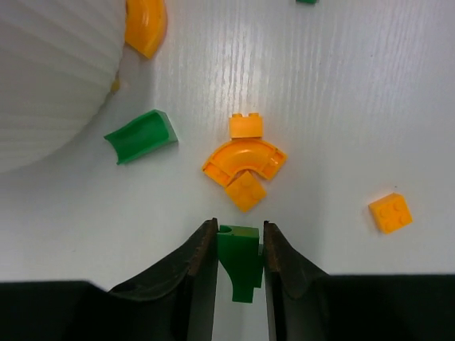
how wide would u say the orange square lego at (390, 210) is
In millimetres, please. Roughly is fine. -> 17
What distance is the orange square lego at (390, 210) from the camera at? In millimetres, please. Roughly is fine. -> 162
